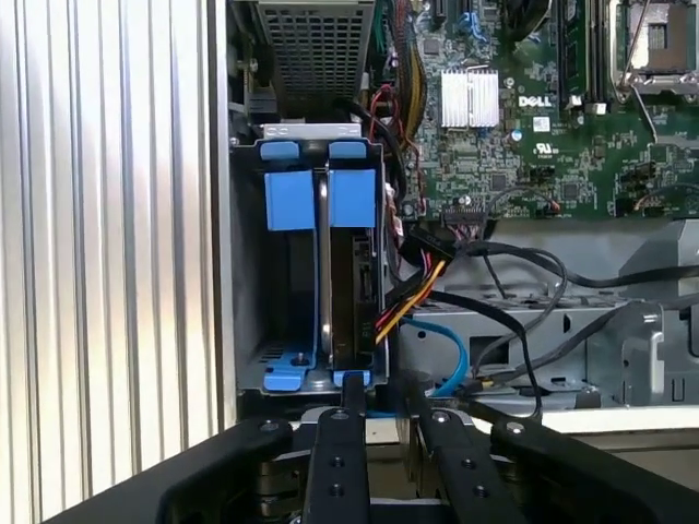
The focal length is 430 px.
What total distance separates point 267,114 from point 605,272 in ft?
0.99

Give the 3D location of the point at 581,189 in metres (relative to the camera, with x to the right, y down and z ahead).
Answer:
(0.185, -0.062, 0.343)

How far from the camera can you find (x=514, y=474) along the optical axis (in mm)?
104

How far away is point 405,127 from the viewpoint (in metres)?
0.28

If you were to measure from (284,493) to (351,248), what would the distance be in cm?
11.7

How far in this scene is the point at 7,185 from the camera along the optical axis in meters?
0.35

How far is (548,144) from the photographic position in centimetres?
34.0

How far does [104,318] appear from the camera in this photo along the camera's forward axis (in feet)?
1.17

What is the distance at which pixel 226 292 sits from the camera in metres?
0.19

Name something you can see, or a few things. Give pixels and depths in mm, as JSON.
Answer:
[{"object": "disk", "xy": [351, 290], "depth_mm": 204}]

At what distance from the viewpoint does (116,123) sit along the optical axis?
351 mm

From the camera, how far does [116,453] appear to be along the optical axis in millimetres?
360

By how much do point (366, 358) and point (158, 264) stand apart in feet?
0.76

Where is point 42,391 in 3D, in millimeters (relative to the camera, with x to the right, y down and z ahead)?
(-256, 103, 355)

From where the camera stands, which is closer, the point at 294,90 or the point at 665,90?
the point at 294,90

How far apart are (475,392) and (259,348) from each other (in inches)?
4.98

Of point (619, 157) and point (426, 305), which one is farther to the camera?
point (619, 157)

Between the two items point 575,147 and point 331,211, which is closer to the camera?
point 331,211
